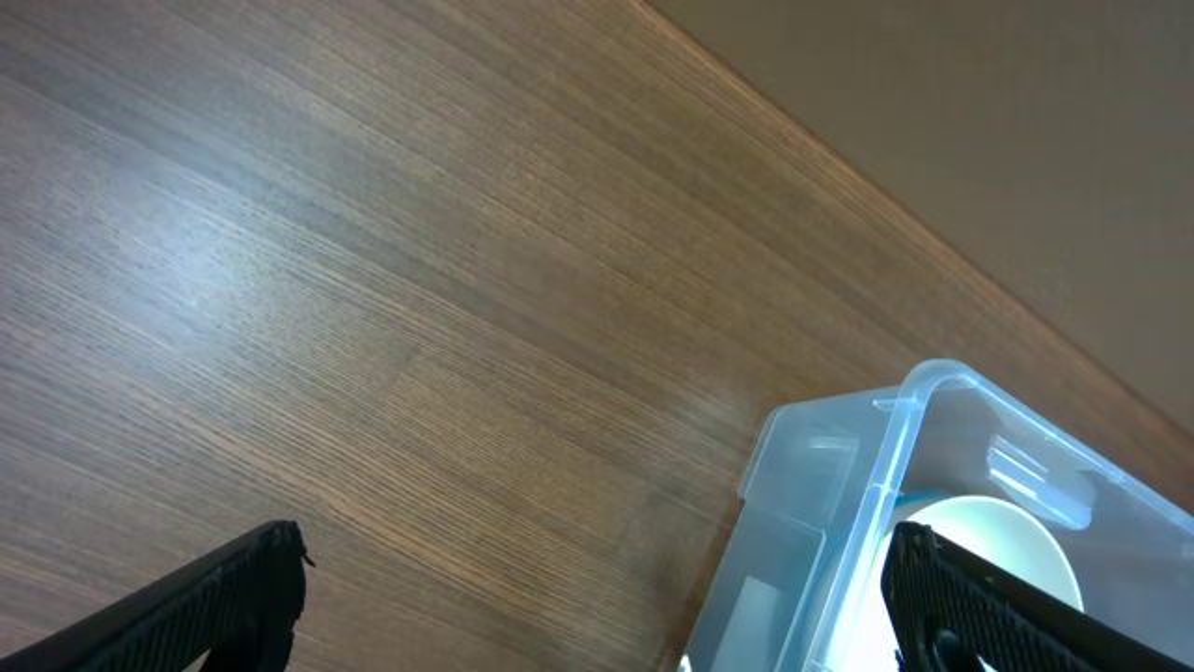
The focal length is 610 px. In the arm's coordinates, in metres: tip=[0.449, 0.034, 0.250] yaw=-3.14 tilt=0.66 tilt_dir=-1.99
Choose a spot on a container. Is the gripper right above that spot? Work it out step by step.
Container: pixel (842, 488)
Where the gripper would land: (453, 457)
Gap right in the image ≈ 0.175 m
Gap up in the image ≈ -0.009 m
Image right, in the arm's axes = (cos(yaw), sin(yaw)) = (cos(-3.14), sin(-3.14)) = (-1.000, -0.002)
Image up, in the arm's axes = (-sin(yaw), cos(yaw)) = (0.002, -1.000)
Move = gap right × image right + gap up × image up = 0.175 × (-1.000, -0.002) + (-0.009) × (0.002, -1.000) = (-0.175, 0.009) m
Target = tip + move = (0.449, 0.034) + (-0.175, 0.009) = (0.274, 0.043) m
Distance to move = √((-0.175)² + 0.009²) = 0.175 m
Lined up (within 0.02 m)? 0.175 ≥ 0.02, so no
